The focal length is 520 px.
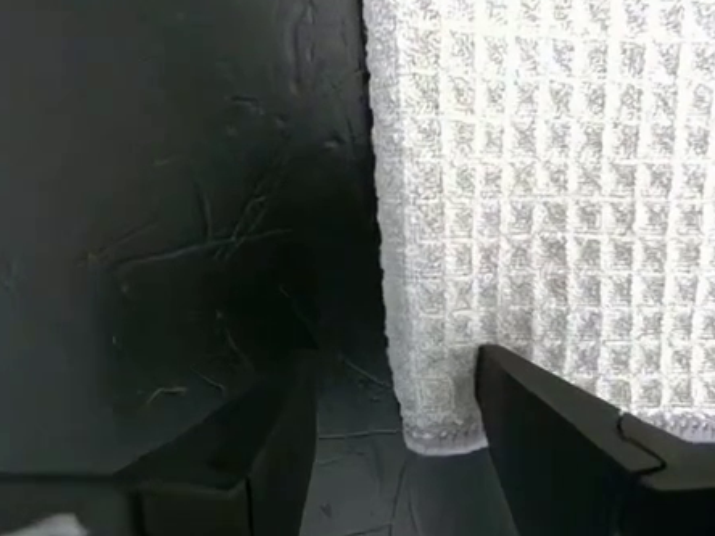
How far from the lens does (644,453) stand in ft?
0.20

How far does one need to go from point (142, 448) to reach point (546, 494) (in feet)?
0.26

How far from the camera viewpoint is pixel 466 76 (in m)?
0.10

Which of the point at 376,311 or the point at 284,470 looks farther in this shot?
the point at 376,311

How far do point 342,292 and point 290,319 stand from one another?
1.2 cm

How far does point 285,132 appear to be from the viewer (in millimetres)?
98

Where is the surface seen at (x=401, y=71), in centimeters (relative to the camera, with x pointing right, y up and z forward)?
(0.8, 3.5, 9.5)

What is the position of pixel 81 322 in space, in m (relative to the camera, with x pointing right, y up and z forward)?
(-0.055, -0.011, 0.102)

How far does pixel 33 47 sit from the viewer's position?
0.09 metres

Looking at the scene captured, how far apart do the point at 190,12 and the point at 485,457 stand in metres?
0.11

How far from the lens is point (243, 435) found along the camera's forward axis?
0.07 m

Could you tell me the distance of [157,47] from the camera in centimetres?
9.4

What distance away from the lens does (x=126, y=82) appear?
9.5 cm

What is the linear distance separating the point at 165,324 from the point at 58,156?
37 mm

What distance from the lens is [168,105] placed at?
96 mm

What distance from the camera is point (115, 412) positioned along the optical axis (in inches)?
4.18

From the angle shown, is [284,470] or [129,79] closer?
[284,470]

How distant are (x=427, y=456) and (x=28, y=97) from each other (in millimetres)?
106

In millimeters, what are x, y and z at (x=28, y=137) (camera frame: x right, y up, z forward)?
(-61, 24, 96)

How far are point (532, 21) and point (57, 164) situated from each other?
0.302 ft

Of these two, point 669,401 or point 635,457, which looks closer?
point 635,457
